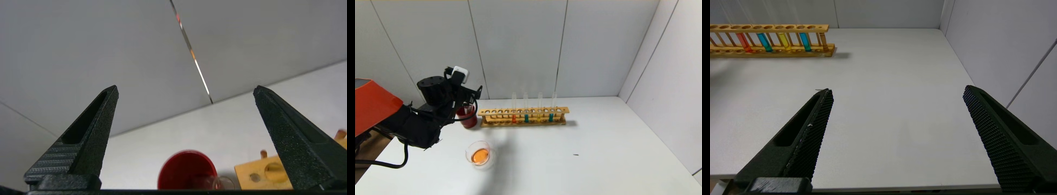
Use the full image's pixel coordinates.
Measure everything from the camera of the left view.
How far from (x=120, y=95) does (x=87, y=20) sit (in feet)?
0.528

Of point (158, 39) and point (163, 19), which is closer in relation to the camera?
point (163, 19)

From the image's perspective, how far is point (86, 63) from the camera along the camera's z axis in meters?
0.319

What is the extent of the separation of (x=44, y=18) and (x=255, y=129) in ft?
1.313

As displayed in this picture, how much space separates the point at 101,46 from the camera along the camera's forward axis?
0.298m

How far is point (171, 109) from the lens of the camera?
0.418 m

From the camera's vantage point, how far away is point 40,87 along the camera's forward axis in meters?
0.349

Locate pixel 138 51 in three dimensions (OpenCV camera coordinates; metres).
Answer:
(-0.059, -0.080, 0.309)

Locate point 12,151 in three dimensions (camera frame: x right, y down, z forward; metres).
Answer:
(-0.461, 0.160, 0.502)

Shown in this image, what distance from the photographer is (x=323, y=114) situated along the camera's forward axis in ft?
0.975

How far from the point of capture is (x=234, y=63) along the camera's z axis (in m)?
0.337

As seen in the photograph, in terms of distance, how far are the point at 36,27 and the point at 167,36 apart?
0.671 feet

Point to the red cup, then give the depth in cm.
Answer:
(187, 172), 27.9 cm

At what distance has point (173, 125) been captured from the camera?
420 millimetres

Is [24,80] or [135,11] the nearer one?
[135,11]

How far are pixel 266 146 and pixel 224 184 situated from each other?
97mm

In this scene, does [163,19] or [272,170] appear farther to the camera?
[163,19]

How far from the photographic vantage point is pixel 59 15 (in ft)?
0.849
